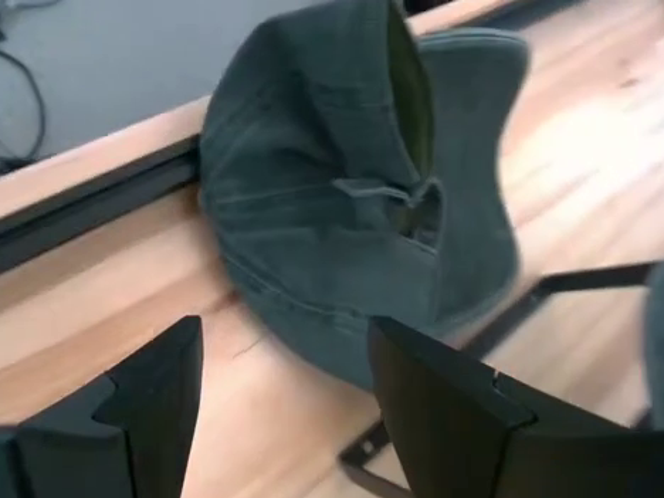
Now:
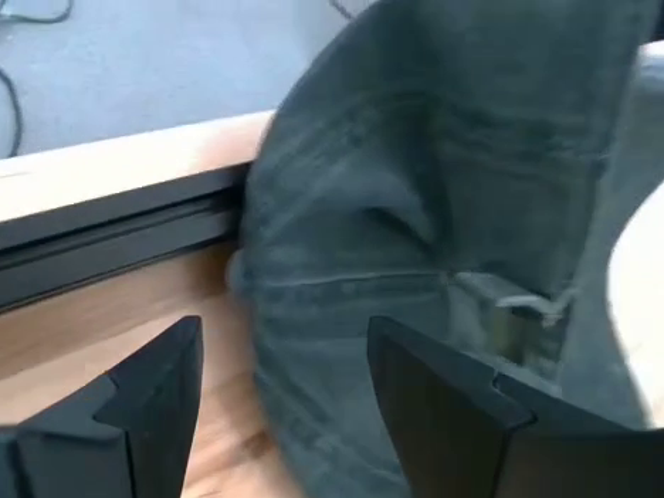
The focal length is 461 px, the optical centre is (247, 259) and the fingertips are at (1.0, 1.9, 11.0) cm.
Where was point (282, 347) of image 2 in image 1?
[234, 238]
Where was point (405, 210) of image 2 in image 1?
[301, 146]
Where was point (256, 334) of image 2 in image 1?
[219, 234]
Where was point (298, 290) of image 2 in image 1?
[239, 204]
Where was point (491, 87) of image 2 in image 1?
[322, 71]
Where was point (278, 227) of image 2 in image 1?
[219, 169]
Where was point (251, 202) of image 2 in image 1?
[202, 157]
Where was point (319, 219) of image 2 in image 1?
[241, 161]
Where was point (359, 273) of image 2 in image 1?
[282, 189]
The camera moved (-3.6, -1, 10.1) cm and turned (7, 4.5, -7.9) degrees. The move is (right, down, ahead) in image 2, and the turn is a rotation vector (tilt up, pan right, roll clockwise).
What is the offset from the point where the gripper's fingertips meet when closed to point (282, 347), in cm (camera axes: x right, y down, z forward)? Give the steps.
In image 1: (234, 238)
Lens distortion: small
Without the rotation = (234, 238) rotated by (-7, -4.5, 7.9) degrees = (197, 290)
Parallax in x = 197 - 282 = -85 px
Pixels from centre = 197 - 247 = -50 px
Depth = (focal length × move right - pixels from centre × move ahead) / parallax = (461 × (-3.6) - (-50) × 10.1) / (-85) = (-1659.6 - (-505)) / (-85) = -1154.6 / (-85) = 13.6 cm
Right of the camera = (x - centre x) × depth / focal length = (282 - 247) × 13.6 / 461 = 1.0 cm
Down from the camera = (y - centre y) × depth / focal length = (347 - 259) × 13.6 / 461 = 2.6 cm
Offset = (right, down, depth) - fingertips = (1.0, 2.6, 13.6) - (1.0, 1.9, 11.0) = (0.0, 0.7, 2.6) cm
Between the fingers? no
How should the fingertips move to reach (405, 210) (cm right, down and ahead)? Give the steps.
In image 1: (301, 146)
Lens distortion: small
Without the rotation = (301, 146) rotated by (-7, -4.5, 7.9) degrees = (275, 210)
Parallax in x = 275 - 405 = -130 px
Pixels from centre = 275 - 247 = 28 px
Depth = (focal length × move right - pixels from centre × move ahead) / parallax = (461 × (-3.6) - 28 × 10.1) / (-130) = (-1659.6 - 282.8) / (-130) = -1942.4 / (-130) = 14.9 cm
Right of the camera = (x - centre x) × depth / focal length = (405 - 247) × 14.9 / 461 = 5.1 cm
Down from the camera = (y - centre y) × depth / focal length = (210 - 259) × 14.9 / 461 = -1.6 cm
Offset = (right, down, depth) - fingertips = (5.1, -1.6, 14.9) - (1.0, 1.9, 11.0) = (4.1, -3.5, 3.9) cm
Between the fingers? no
